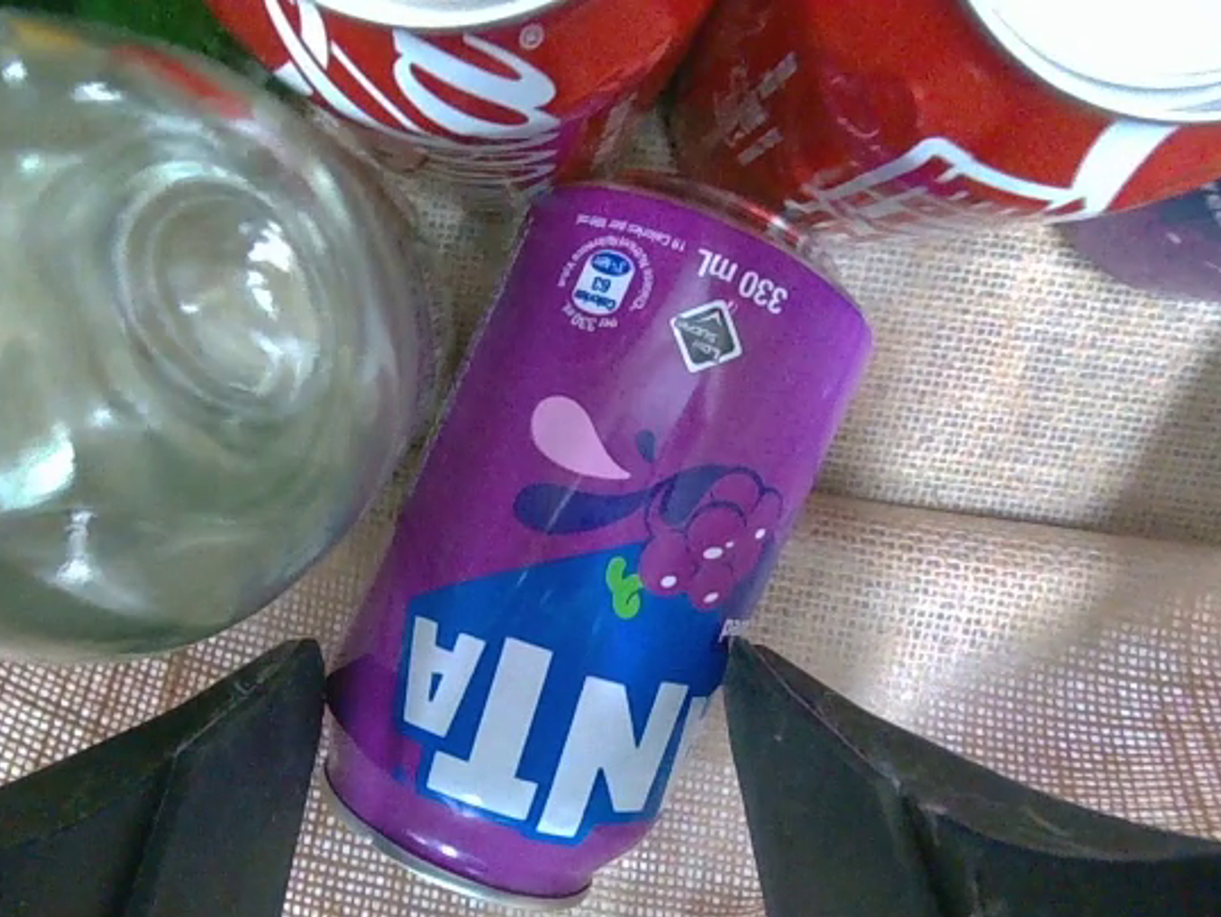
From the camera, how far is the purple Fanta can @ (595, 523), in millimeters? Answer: 129 mm
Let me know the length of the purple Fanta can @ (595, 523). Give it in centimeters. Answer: 10.7 cm
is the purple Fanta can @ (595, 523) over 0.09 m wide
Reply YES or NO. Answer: NO
